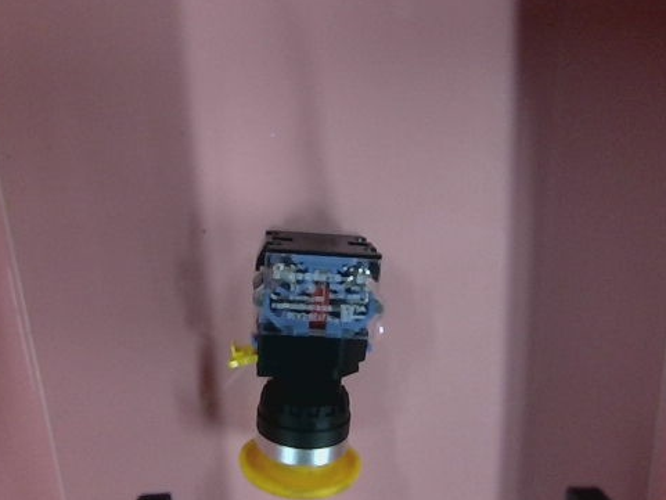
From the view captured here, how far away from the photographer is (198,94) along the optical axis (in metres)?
0.189

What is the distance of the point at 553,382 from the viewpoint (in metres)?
0.230

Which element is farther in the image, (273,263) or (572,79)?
(572,79)

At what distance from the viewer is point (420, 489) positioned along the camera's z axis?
235 millimetres

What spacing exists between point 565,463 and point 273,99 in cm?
16.9

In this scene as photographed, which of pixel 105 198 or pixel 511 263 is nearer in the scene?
pixel 105 198

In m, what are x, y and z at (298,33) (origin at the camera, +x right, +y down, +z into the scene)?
(-0.010, -0.063, 0.189)

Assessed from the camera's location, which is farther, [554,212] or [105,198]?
[554,212]

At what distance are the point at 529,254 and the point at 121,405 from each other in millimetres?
144

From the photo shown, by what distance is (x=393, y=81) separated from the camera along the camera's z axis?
196 mm

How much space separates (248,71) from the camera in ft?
0.622

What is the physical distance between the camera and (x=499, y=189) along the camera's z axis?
209 millimetres

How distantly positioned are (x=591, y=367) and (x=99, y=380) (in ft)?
0.557

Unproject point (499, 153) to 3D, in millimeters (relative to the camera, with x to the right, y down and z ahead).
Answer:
(52, -31, 206)

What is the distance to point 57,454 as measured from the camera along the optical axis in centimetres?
21.1

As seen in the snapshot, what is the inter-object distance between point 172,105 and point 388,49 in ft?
0.216

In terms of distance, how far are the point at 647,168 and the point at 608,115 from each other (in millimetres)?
23

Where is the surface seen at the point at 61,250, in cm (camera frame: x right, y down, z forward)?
(-8.3, 0.0, 19.4)

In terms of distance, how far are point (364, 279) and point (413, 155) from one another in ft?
0.149

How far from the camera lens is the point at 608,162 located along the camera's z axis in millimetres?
211

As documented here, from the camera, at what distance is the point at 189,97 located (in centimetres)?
18.9
